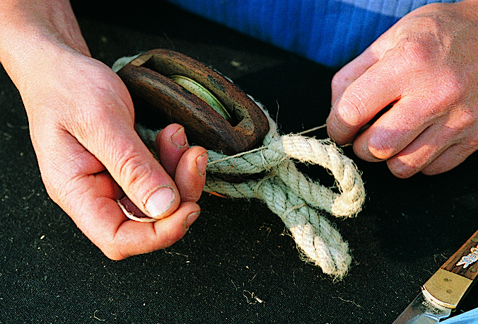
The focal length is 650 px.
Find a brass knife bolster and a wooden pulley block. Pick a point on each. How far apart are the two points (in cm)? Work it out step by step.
Brass knife bolster: at (446, 288), depth ≈ 32.5 cm
Wooden pulley block: at (196, 100), depth ≈ 34.4 cm
Gap in the image plane ≈ 15.8 cm
Depth gap = 34.4 - 32.5 = 1.9 cm
Distance = √(gap in the image plane² + depth gap²) = √(15.8² + 1.9²) = 15.9 cm
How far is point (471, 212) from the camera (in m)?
0.376
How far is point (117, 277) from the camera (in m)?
0.347
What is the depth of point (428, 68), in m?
0.348
